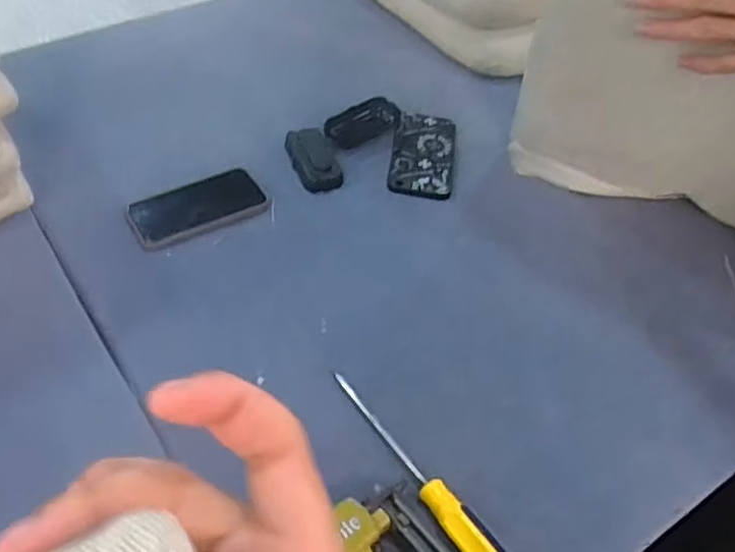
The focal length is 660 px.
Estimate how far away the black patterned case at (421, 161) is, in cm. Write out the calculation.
Opposite edges: (430, 115), (419, 197)
Physical span across the line of sight ≈ 11.0 cm
Span in pixels = √((430 - 419)² + (197 - 115)²) = 83 px
Distance = focal length × physical span / span in pixels = 660 × 11.0 / 83 = 87.5 cm
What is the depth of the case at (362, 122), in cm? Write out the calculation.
Opposite edges: (328, 138), (397, 105)
Physical span across the line of sight ≈ 10.4 cm
Span in pixels = √((397 - 328)² + (138 - 105)²) = 76 px
Distance = focal length × physical span / span in pixels = 660 × 10.4 / 76 = 90.3 cm
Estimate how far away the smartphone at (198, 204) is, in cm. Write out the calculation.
Opposite edges: (133, 232), (262, 188)
Physical span across the line of sight ≈ 16.5 cm
Span in pixels = √((262 - 133)² + (232 - 188)²) = 136 px
Distance = focal length × physical span / span in pixels = 660 × 16.5 / 136 = 80.1 cm
